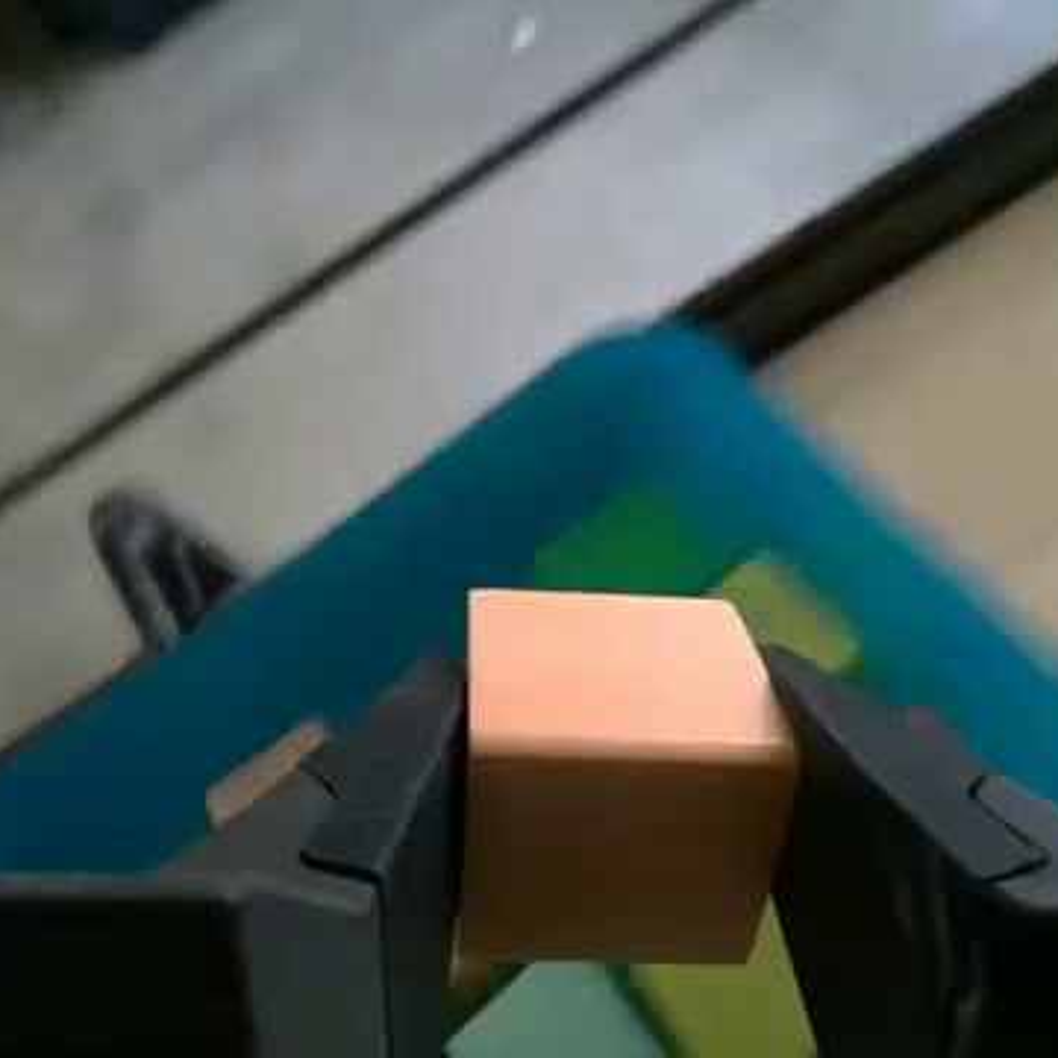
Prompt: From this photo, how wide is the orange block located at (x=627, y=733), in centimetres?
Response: 3.0 cm.

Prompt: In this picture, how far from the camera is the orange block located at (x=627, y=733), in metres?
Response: 0.086 m.

